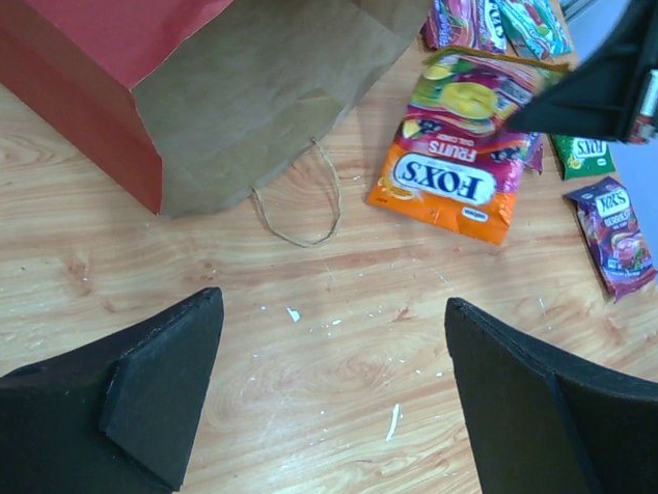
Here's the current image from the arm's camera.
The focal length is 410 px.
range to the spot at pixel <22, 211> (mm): 288
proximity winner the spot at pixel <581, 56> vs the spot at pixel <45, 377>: spot at pixel <45, 377>
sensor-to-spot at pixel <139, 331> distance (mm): 102
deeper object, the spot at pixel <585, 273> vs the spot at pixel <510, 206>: spot at pixel <585, 273>
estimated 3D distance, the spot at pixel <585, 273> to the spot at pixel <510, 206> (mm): 307
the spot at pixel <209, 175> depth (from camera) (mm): 348
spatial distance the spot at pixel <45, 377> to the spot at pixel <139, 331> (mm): 33
